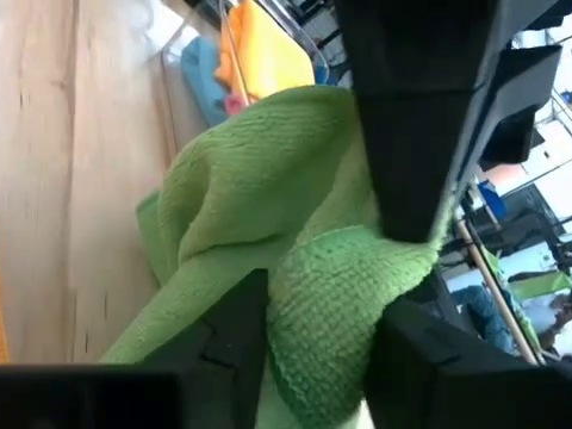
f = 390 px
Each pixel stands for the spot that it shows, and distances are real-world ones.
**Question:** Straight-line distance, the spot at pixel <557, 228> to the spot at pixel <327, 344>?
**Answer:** Estimated: 361.1 cm.

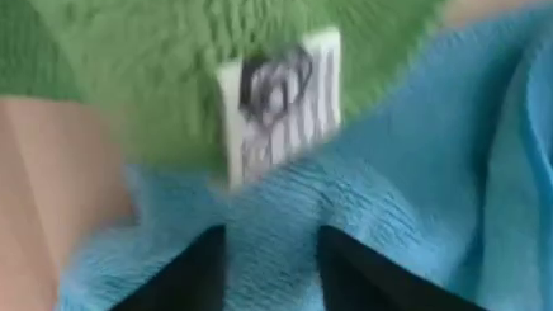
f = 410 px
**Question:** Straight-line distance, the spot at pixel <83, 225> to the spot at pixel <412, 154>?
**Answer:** Estimated: 10.2 cm.

